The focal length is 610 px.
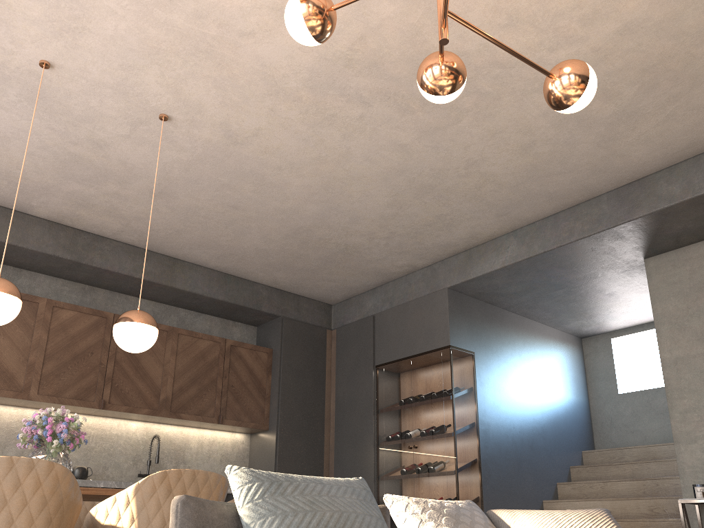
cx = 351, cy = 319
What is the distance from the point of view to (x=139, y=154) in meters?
4.21

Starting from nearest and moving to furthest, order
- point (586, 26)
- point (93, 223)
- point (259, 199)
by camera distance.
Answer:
point (586, 26) → point (259, 199) → point (93, 223)

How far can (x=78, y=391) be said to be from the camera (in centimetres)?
509

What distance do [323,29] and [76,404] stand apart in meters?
4.01

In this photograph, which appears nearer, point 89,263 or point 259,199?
point 259,199

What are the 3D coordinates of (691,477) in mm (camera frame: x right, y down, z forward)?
(2483, 1153, 4434)

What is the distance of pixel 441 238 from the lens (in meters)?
5.41

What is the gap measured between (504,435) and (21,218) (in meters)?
4.64

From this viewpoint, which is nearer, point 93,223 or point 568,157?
point 568,157

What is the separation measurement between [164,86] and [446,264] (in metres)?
3.09

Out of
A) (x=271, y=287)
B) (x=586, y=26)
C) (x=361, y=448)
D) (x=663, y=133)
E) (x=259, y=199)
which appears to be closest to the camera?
(x=586, y=26)

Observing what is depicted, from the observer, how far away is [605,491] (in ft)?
18.7

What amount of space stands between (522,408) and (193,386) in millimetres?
3224

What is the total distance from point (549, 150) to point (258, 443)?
13.1ft

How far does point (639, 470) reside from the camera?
5792 millimetres

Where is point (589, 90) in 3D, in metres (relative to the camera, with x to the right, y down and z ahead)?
(0.86, -0.83, 2.21)

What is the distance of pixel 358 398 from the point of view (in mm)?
6287

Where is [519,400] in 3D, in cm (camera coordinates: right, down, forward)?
(166, 80, 602)

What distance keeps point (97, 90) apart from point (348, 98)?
149 cm

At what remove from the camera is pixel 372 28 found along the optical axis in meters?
3.14

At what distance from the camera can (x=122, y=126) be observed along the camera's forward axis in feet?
12.9

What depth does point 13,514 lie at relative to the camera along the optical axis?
2.05 metres

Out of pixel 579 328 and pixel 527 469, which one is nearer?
pixel 527 469
